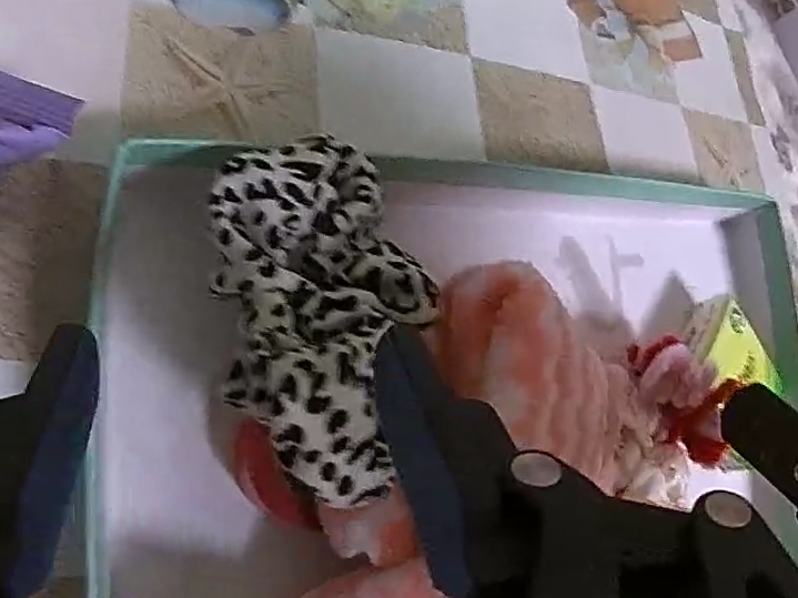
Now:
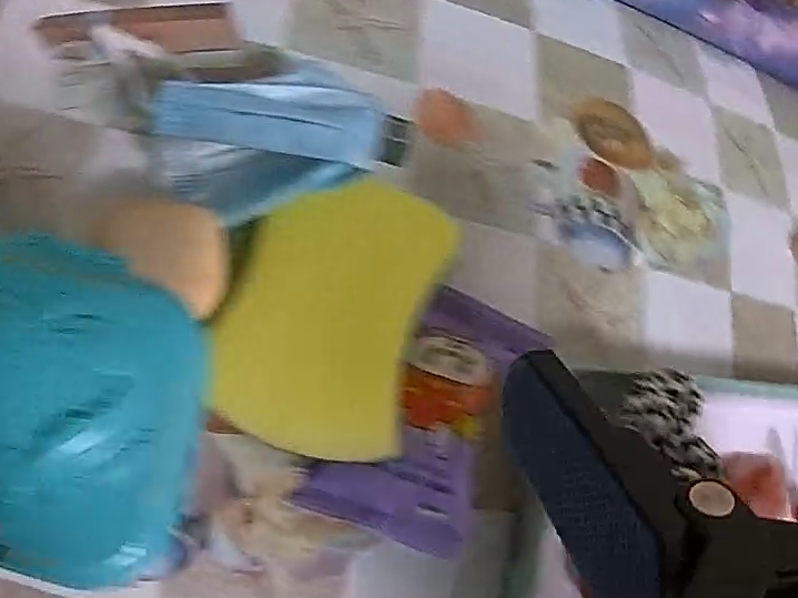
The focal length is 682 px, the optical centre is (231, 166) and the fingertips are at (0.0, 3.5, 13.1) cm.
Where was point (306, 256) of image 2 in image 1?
out of view
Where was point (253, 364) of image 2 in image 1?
out of view
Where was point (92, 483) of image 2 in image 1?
out of view
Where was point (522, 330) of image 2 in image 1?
[60, 101]
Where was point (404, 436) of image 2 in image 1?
out of view
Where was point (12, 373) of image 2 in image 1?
out of view
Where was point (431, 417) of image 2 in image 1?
out of view
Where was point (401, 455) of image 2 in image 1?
out of view
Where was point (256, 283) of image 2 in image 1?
out of view
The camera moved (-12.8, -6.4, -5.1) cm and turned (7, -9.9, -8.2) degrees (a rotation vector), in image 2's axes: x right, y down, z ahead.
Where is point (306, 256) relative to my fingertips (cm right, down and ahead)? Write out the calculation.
Match in image 1: out of view, so can't triangulate
Estimated depth ≈ 23.3 cm
Right of the camera = (x - centre x) × depth / focal length = (306 - 231) × 23.3 / 682 = 2.6 cm
Down from the camera = (y - centre y) × depth / focal length = (256 - 166) × 23.3 / 682 = 3.1 cm
From the fingertips = (right, down, depth) - fingertips = (2.6, 3.1, 23.3) - (0.0, 3.5, 13.1) = (2.6, -0.4, 10.2) cm
Is that point where the fingertips would close? no
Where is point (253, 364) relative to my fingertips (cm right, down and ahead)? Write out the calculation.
Match in image 1: out of view, so can't triangulate
Estimated depth ≈ 21.7 cm
Right of the camera ≈ 0.7 cm
Down from the camera ≈ 6.5 cm
From the fingertips = (right, down, depth) - fingertips = (0.7, 6.5, 21.7) - (0.0, 3.5, 13.1) = (0.7, 3.0, 8.6) cm
Is that point where the fingertips would close? no
